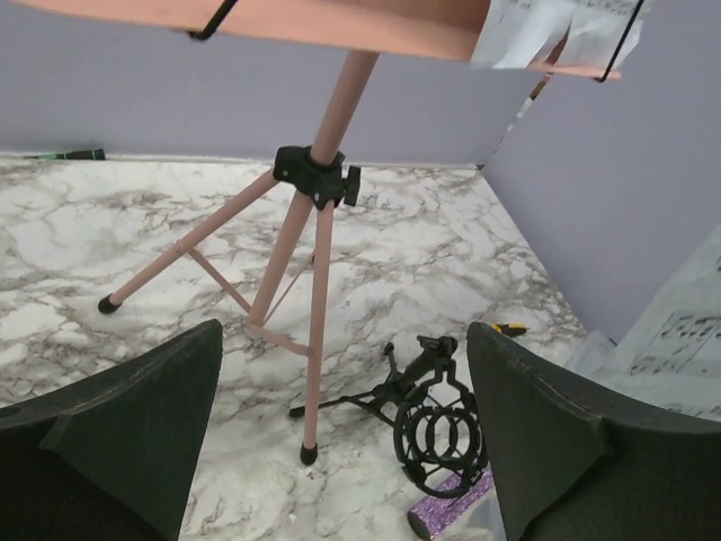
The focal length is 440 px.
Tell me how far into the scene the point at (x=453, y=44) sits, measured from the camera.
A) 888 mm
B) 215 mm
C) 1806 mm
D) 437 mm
B

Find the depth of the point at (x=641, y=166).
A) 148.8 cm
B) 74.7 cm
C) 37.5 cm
B

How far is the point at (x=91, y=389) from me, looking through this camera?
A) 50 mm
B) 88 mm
B

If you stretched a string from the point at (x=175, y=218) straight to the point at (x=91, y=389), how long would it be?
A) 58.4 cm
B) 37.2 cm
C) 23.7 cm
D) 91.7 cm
A

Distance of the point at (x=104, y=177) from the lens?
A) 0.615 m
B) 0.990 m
A

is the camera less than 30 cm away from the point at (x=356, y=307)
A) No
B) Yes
A

